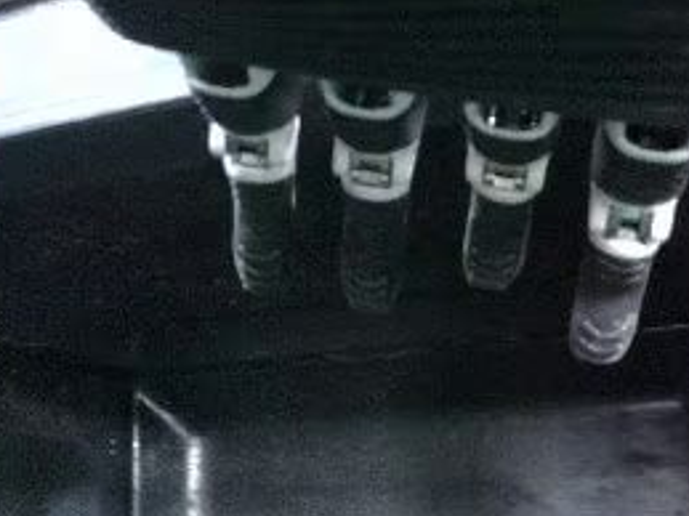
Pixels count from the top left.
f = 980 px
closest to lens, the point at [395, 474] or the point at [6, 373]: The point at [6, 373].
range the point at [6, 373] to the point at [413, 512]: 20.1 cm.
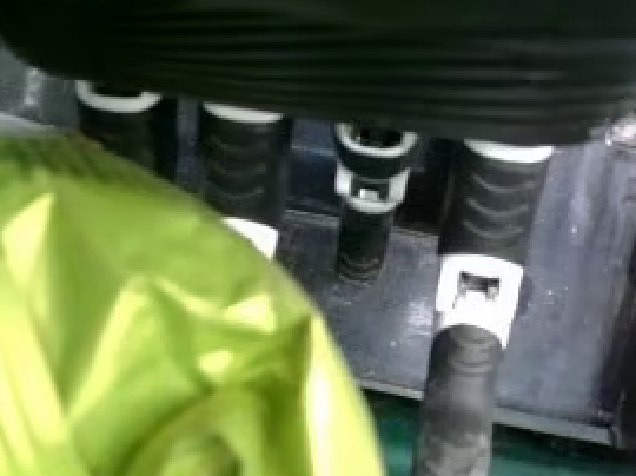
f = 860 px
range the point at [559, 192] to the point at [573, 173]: 0.6 cm.
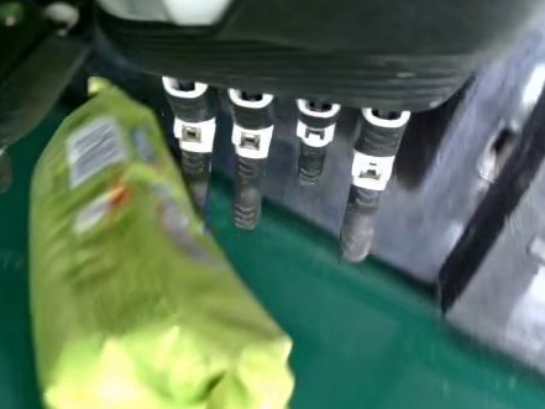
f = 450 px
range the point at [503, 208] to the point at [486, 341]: 7.5 cm.
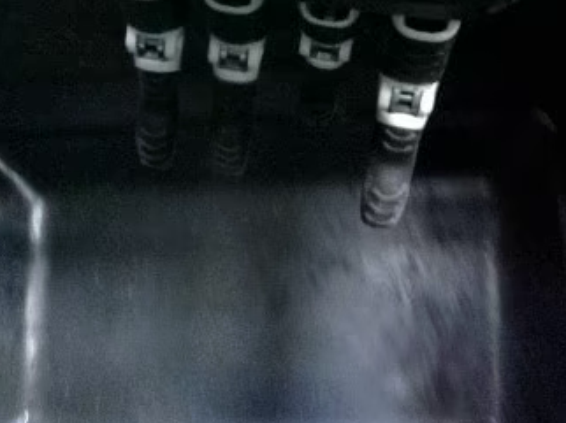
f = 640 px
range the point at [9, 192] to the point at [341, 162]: 18.9 cm.
